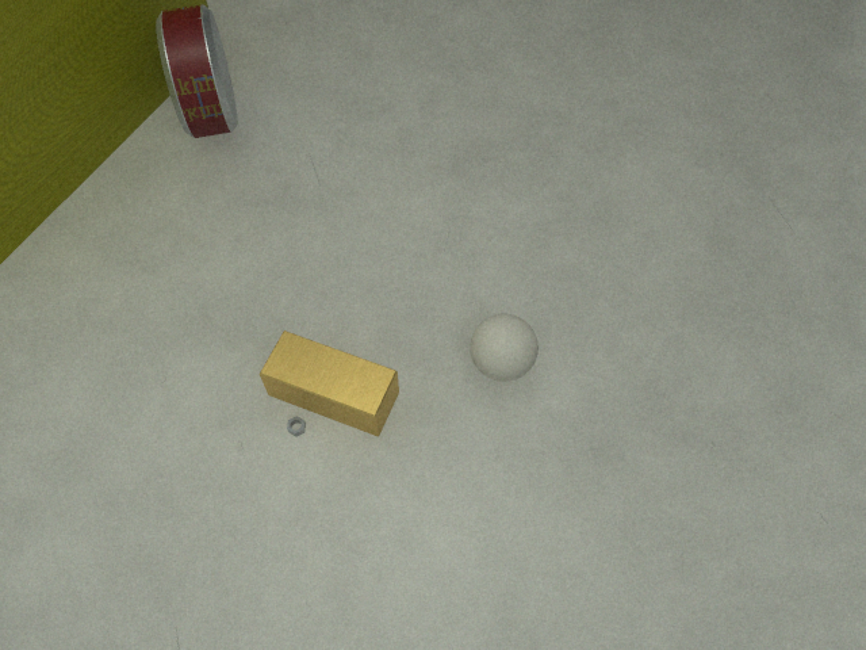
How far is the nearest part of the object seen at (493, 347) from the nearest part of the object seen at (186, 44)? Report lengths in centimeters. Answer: 22.8
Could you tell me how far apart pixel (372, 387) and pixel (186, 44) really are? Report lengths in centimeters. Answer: 25.7
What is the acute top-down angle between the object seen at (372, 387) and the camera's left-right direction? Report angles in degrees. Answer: 22
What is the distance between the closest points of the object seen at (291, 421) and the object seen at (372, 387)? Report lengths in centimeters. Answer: 0.7
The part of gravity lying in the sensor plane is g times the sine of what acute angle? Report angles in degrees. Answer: 30
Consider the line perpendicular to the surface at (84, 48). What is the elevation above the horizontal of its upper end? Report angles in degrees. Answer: 0
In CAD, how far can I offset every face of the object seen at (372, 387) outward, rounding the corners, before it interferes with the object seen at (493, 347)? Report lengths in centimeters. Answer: 4.5
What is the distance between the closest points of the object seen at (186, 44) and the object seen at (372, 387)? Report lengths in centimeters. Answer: 17.0
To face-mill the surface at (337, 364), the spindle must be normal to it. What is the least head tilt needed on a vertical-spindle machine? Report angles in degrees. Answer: 0
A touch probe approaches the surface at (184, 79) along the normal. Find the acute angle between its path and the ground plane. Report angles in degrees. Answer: 37
